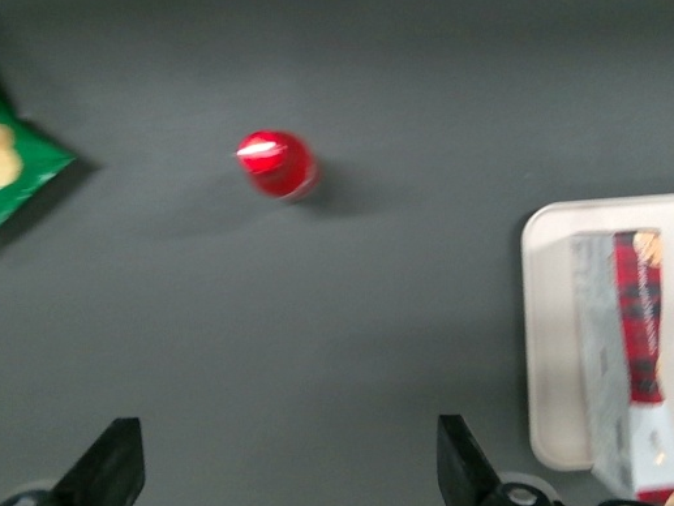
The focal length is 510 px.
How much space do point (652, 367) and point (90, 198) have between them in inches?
20.34

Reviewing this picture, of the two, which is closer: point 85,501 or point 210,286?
point 85,501

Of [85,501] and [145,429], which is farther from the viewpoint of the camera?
[145,429]

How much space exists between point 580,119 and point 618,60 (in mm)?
65

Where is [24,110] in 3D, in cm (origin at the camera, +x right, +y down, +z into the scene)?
(-30.8, -14.0, 48.7)

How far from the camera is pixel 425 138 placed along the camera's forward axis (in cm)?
48.9

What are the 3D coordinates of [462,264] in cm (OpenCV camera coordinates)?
(12.2, 1.1, 49.6)

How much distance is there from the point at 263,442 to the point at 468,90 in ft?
1.315

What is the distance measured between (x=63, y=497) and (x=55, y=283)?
0.446 meters

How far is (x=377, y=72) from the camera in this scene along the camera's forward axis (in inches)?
19.13

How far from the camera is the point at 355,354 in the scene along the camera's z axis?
50.1 cm

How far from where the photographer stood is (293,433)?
0.506 metres

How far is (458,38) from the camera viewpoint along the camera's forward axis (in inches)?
19.08

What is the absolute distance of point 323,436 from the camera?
507mm

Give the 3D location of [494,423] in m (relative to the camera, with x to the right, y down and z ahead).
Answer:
(0.157, 0.170, 0.507)

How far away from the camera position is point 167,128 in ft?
1.601

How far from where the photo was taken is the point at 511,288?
498 mm

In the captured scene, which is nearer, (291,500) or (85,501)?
(85,501)

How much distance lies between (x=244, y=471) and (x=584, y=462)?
1.118 ft

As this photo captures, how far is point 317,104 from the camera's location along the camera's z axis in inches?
19.18

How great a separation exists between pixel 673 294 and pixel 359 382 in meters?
0.319
